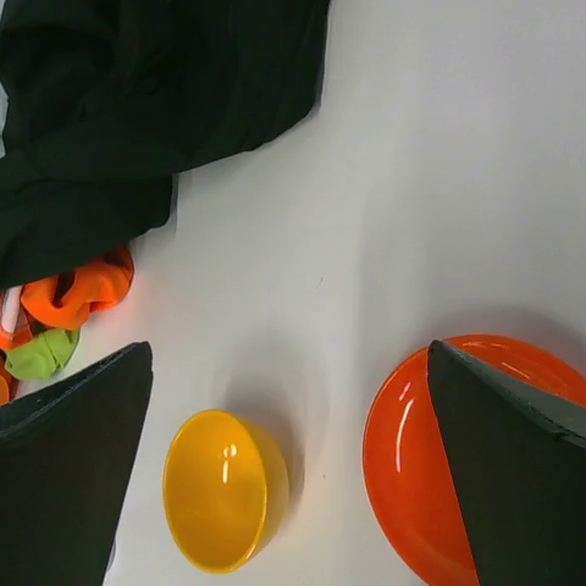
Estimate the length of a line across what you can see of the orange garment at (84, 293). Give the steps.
Actual span ~ 11.7 cm
Edge pixels: (31, 314), (133, 274)
Span in the image = sqrt((133 - 31)**2 + (314 - 274)**2) = 110 px
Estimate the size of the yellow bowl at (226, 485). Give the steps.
Actual span ~ 11.1 cm
Edge pixels: (191, 560), (252, 423)
Span in the image = sqrt((252 - 191)**2 + (560 - 423)**2) = 150 px
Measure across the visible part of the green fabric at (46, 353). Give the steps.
Actual span ~ 9.2 cm
Edge pixels: (11, 373), (78, 337)
Span in the image = sqrt((78 - 11)**2 + (373 - 337)**2) = 76 px
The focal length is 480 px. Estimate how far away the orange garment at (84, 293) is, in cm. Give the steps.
Distance = focal length * actual span / span in the image = 480 * 11.7 / 110 = 51.1 cm
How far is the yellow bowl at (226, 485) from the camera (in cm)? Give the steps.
Distance = focal length * actual span / span in the image = 480 * 11.1 / 150 = 35.5 cm
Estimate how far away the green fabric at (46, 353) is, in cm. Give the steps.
Distance = focal length * actual span / span in the image = 480 * 9.2 / 76 = 58.1 cm
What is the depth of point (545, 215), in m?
0.288
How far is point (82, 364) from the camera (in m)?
0.610
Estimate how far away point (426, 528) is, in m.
0.288
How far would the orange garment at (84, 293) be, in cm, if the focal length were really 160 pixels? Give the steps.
Distance = focal length * actual span / span in the image = 160 * 11.7 / 110 = 17.0 cm
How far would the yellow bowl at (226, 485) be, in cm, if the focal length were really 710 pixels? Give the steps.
Distance = focal length * actual span / span in the image = 710 * 11.1 / 150 = 52.5 cm
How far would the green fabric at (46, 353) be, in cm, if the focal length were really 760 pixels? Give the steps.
Distance = focal length * actual span / span in the image = 760 * 9.2 / 76 = 92.0 cm
